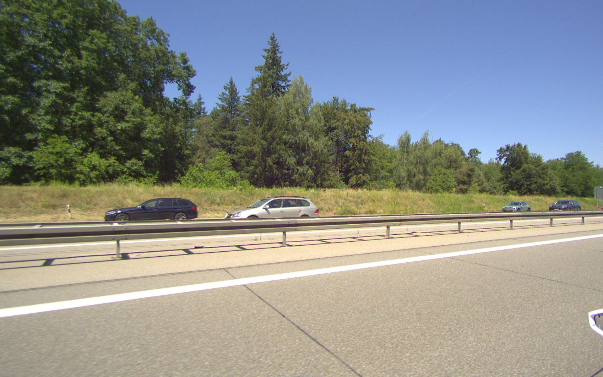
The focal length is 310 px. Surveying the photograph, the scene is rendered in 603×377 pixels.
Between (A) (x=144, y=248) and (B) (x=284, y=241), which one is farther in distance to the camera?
(B) (x=284, y=241)

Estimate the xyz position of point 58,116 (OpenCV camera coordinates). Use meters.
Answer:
(-24.02, -6.98, 30.23)

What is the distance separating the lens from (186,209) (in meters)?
18.3

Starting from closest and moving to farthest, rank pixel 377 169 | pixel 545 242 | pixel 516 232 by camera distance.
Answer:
1. pixel 545 242
2. pixel 516 232
3. pixel 377 169

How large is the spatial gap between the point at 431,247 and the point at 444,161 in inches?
2524

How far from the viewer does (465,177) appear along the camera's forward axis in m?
65.8

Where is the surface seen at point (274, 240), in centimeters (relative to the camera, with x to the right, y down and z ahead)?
(-84, 139, 905)

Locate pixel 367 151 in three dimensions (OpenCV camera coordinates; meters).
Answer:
(12.40, -7.25, 60.17)

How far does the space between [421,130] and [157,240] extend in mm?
62845

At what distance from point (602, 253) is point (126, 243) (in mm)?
12529

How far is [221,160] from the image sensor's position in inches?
2192

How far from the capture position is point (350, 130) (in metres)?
61.1

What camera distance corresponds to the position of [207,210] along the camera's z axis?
18999 millimetres

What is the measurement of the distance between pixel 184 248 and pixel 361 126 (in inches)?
2242

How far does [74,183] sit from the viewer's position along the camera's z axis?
84.0 ft

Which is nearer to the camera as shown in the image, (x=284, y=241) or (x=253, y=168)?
(x=284, y=241)

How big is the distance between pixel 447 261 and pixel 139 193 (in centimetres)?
2529

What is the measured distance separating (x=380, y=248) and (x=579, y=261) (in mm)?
4282

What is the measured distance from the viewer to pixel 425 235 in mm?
10418

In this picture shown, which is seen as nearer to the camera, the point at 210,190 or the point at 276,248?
the point at 276,248

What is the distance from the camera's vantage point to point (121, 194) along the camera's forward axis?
24753 mm

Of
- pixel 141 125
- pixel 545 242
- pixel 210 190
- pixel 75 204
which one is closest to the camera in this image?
pixel 545 242

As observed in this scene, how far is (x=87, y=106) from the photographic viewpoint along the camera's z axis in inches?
1312
